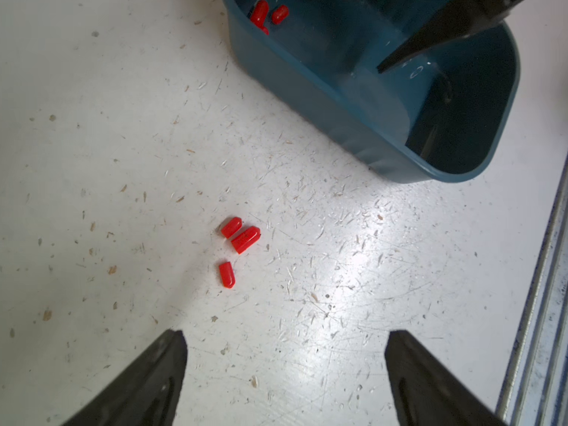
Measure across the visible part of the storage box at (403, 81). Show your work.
Actual span ≈ 22.6 cm
Edge pixels: (258, 81), (518, 81)
Span in pixels = 518 − 258 = 260 px
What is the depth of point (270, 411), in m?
0.193
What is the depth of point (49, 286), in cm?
16.9
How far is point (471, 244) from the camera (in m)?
0.260
